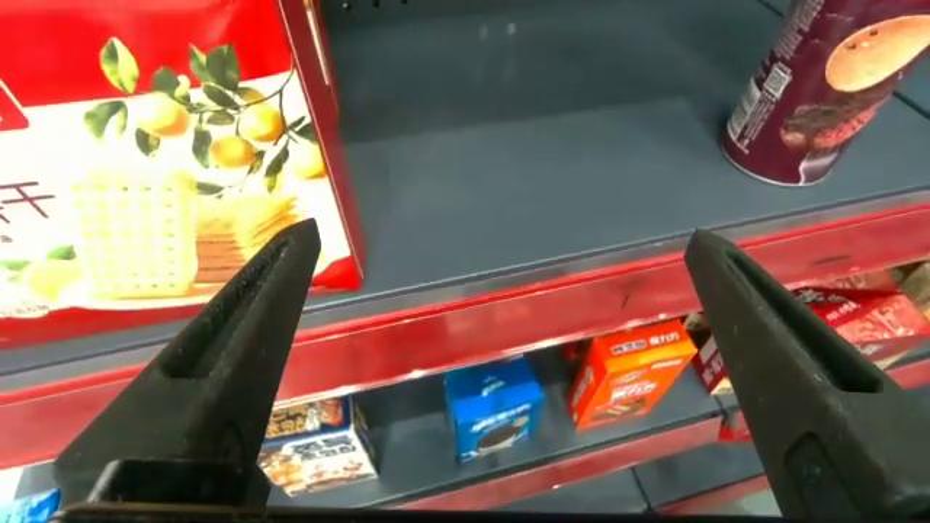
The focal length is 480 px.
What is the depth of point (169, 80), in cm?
14.6
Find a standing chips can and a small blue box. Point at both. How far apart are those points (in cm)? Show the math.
Standing chips can: at (814, 89), depth ≈ 24.2 cm
Small blue box: at (494, 408), depth ≈ 49.7 cm
Difference in the image plane ≈ 27.9 cm
Depth difference = 49.7 − 24.2 = 25.5 cm
Straight-line distance = √(difference in the image plane² + depth difference²) = √(27.9² + 25.5²) = 37.8 cm
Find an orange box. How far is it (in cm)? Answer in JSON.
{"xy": [632, 372], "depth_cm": 49.9}
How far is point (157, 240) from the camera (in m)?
0.190
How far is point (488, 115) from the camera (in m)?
0.331
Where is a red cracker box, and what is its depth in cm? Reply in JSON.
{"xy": [146, 159], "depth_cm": 16.3}
